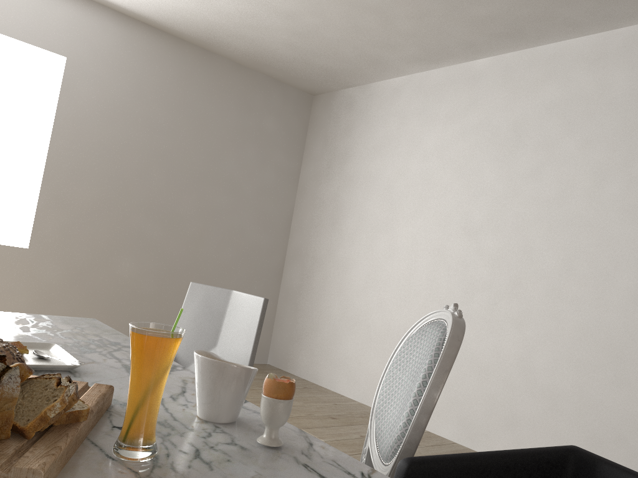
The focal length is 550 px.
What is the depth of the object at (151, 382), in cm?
70.4
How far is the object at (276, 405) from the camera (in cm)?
83.5
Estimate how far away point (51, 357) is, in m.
1.090
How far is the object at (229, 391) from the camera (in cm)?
95.4
